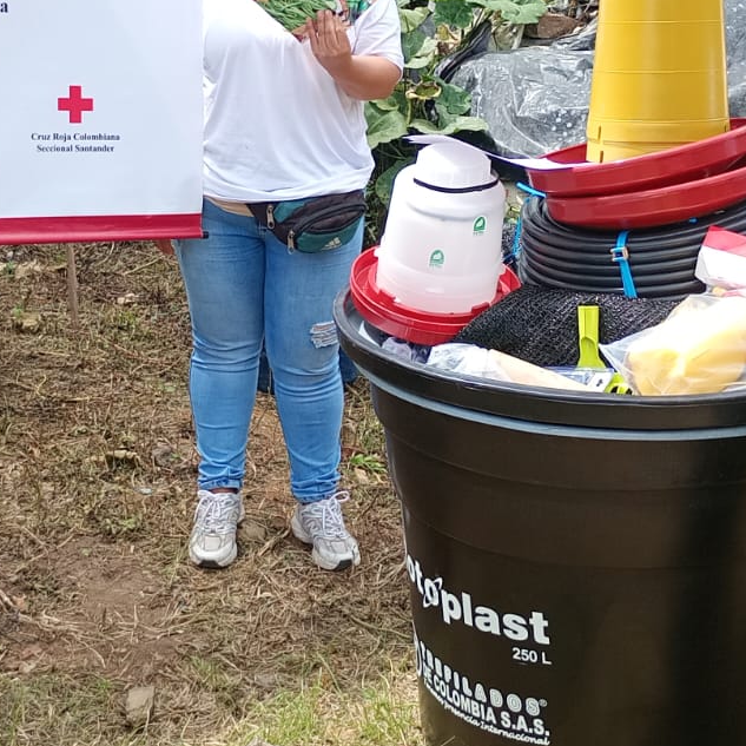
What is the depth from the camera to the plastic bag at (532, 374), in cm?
207.6
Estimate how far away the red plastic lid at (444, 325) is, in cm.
233.8
